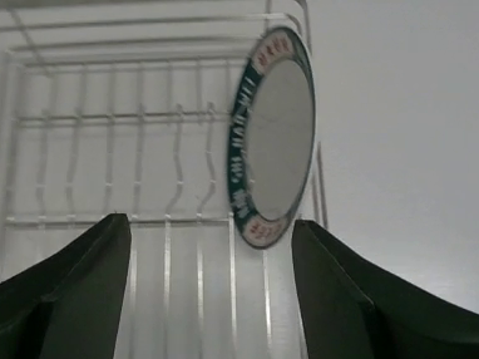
Tell me the sideways distance I'd have to cover to line up with the rack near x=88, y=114.
a) left by 0.13 meters
b) right by 0.13 meters
Answer: a
0.1 meters forward along the gripper axis — would that still leave it short of the rack?
a) Yes
b) No
Answer: a
